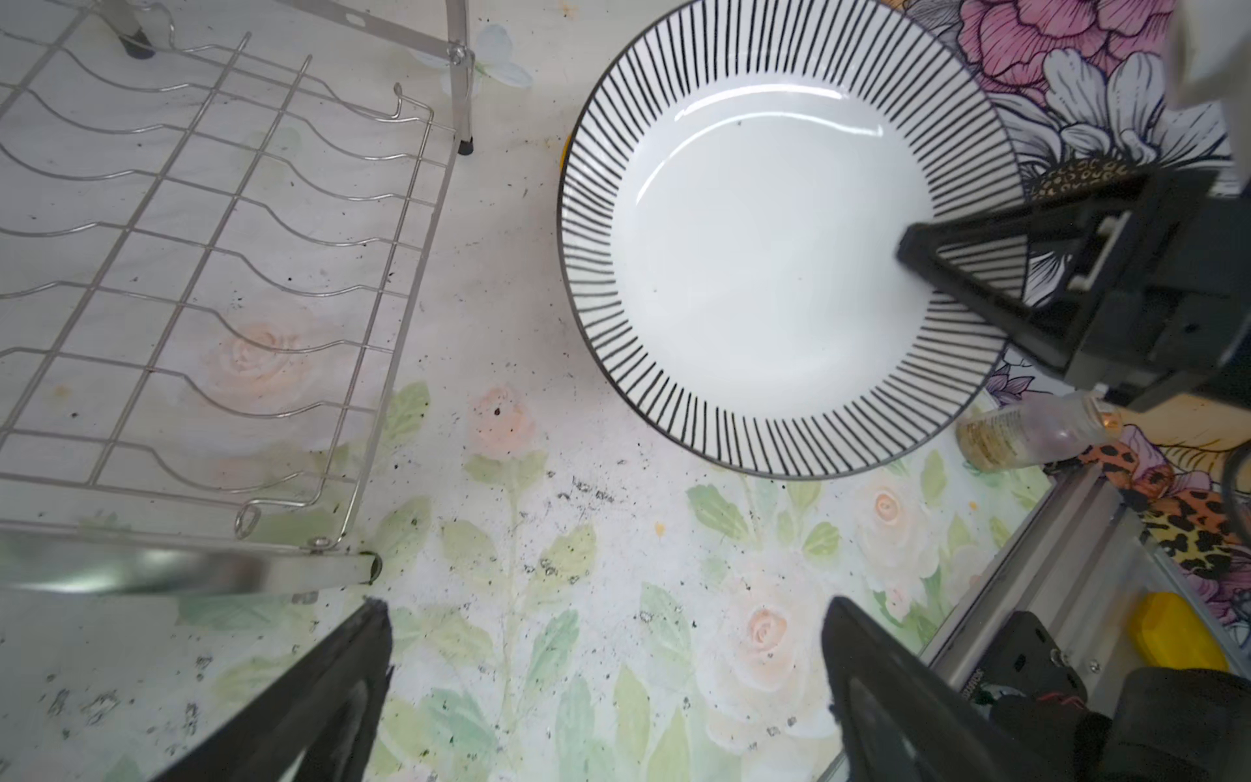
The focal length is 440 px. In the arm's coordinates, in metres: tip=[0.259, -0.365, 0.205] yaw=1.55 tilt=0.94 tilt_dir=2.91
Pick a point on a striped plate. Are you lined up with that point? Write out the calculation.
Striped plate: at (784, 128)
Going straight down, the gripper lands at: (516, 614)
Gap right in the image ≈ 0.096 m
Gap up in the image ≈ 0.201 m
Image right, in the arm's axes = (cos(yaw), sin(yaw)) = (cos(1.55), sin(1.55)) = (0.021, 1.000)
Image up, in the arm's axes = (-sin(yaw), cos(yaw)) = (-1.000, 0.021)
Move = gap right × image right + gap up × image up = 0.096 × (0.021, 1.000) + 0.201 × (-1.000, 0.021) = (-0.199, 0.100) m
Goal = tip + move = (0.259, -0.365) + (-0.199, 0.100) = (0.060, -0.265) m
Length of the move = √((-0.199)² + 0.100²) = 0.223 m
Lined up (within 0.02 m)? 0.223 ≥ 0.02, so no
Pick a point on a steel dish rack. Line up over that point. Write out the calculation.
Steel dish rack: at (219, 204)
Going straight down, the gripper lands at: (516, 614)
Gap right in the image ≈ -0.218 m
Gap up in the image ≈ 0.233 m
Image right, in the arm's axes = (cos(yaw), sin(yaw)) = (cos(1.55), sin(1.55)) = (0.021, 1.000)
Image up, in the arm's axes = (-sin(yaw), cos(yaw)) = (-1.000, 0.021)
Move = gap right × image right + gap up × image up = -0.218 × (0.021, 1.000) + 0.233 × (-1.000, 0.021) = (-0.238, -0.213) m
Goal = tip + move = (0.259, -0.365) + (-0.238, -0.213) = (0.021, -0.578) m
Length of the move = √((-0.238)² + (-0.213)²) = 0.319 m
Already lined up (within 0.02 m)? 0.319 ≥ 0.02, so no
